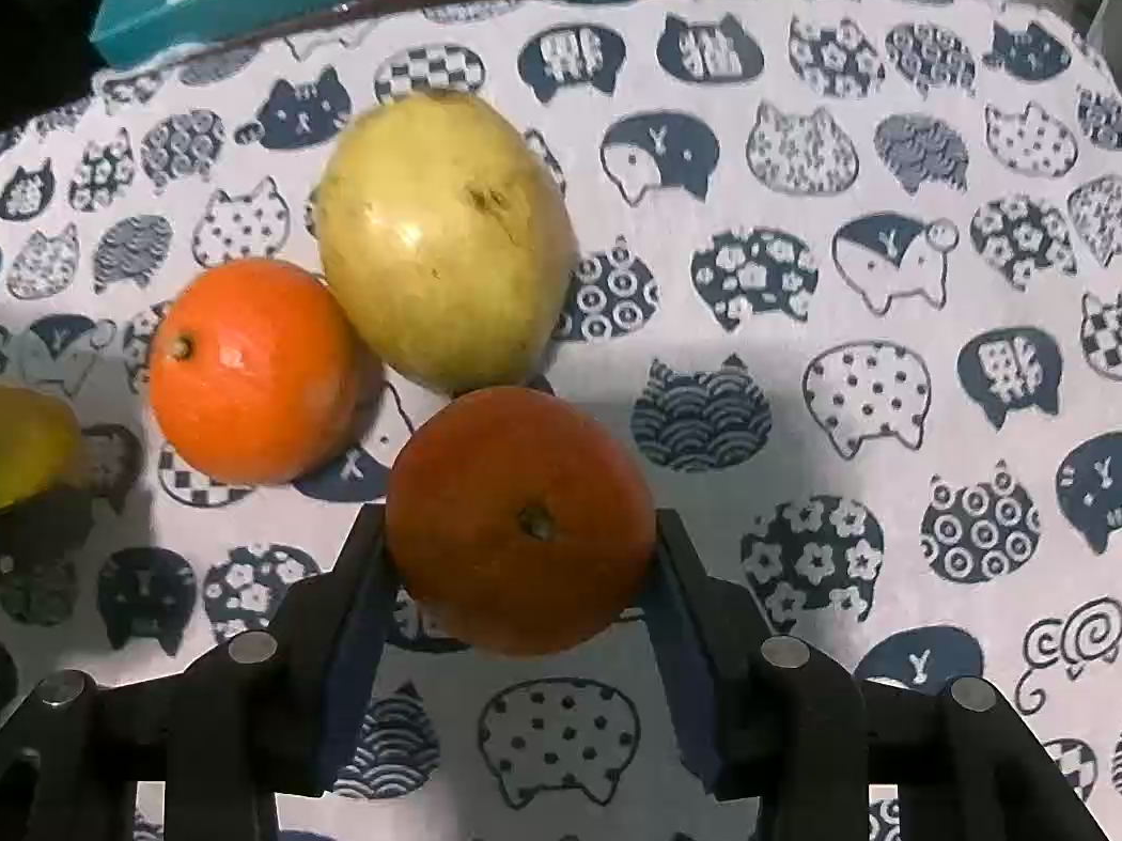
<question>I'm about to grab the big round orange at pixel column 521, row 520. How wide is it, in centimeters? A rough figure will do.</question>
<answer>4 cm wide.</answer>
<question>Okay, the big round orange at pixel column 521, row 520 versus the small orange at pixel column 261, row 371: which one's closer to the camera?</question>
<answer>The big round orange, it seems.</answer>
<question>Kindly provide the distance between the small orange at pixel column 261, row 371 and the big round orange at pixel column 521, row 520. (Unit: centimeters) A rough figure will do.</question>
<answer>I get 9 cm.</answer>
